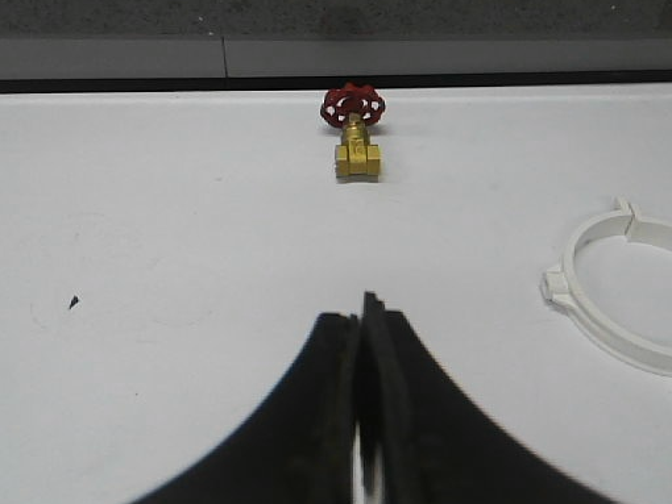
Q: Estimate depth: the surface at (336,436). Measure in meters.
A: 0.078 meters
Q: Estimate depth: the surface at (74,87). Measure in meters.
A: 0.580 meters
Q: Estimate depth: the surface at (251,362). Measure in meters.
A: 0.389 meters
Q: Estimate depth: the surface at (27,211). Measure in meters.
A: 0.472 meters
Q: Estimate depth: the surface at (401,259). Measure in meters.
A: 0.444 meters
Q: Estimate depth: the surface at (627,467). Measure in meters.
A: 0.346 meters
